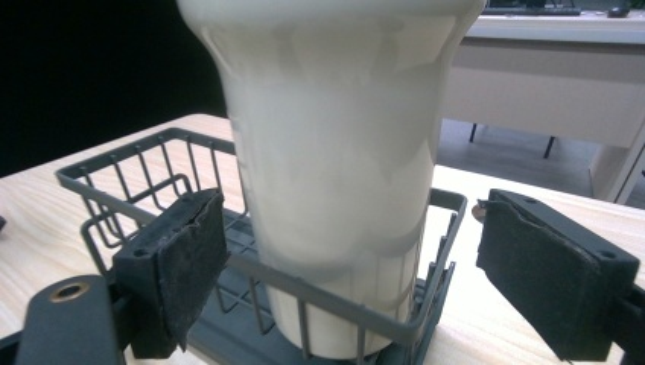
1. Tell me whether the spot at pixel x=636, y=187 is closer to the camera than the spot at pixel x=335, y=49.
A: Yes B: No
B: No
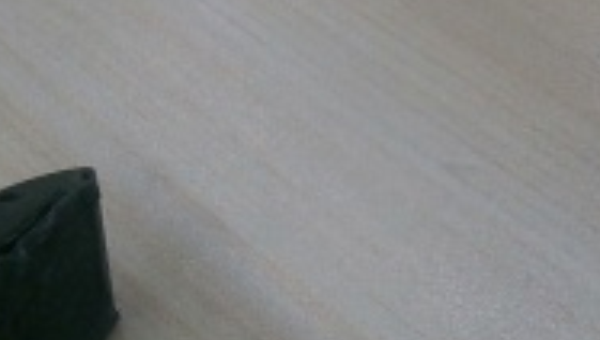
2. Tell me whether the spot at pixel x=437, y=312 is closer to the camera than the spot at pixel x=316, y=11.
A: No B: Yes
B: Yes
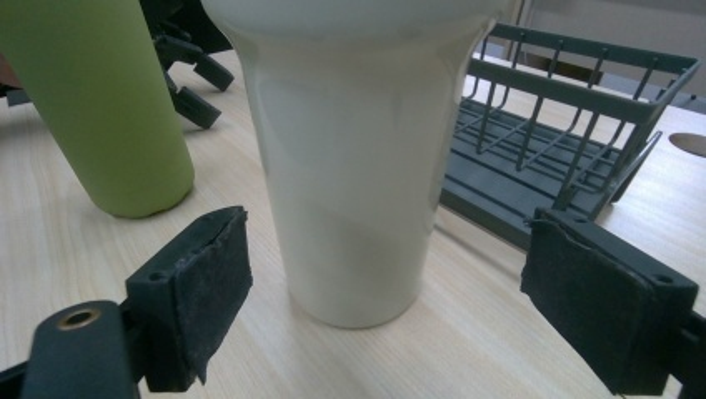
3. Tell me whether the spot at pixel x=570, y=230 is closer to the camera than the bottle at x=107, y=108.
A: Yes B: No
A: Yes
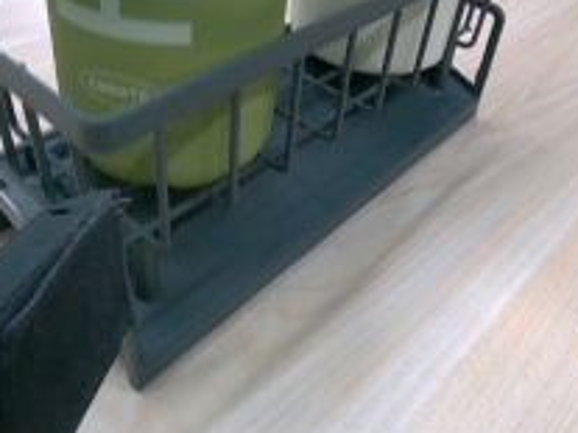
4. Tell me whether the spot at pixel x=562, y=40 is closer to the camera than the basket at x=280, y=188.
A: No B: Yes
A: No
